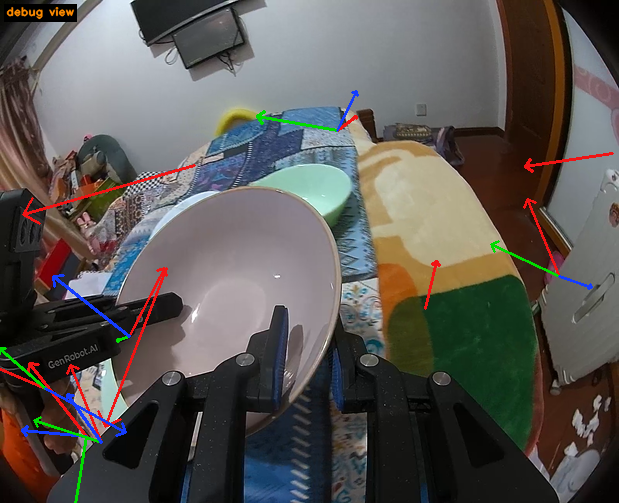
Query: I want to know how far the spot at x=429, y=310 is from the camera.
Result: 0.186 meters.
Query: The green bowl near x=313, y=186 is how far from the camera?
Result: 0.341 meters.
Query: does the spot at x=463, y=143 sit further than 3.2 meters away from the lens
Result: No.
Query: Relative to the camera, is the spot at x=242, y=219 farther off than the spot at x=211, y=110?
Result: No.
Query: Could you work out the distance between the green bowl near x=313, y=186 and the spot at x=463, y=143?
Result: 1.819 meters.
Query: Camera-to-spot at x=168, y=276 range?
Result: 0.167 meters.
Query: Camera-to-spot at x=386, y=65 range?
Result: 1.106 meters.
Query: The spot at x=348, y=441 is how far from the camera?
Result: 0.144 meters.
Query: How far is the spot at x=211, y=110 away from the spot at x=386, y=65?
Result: 1.188 meters.
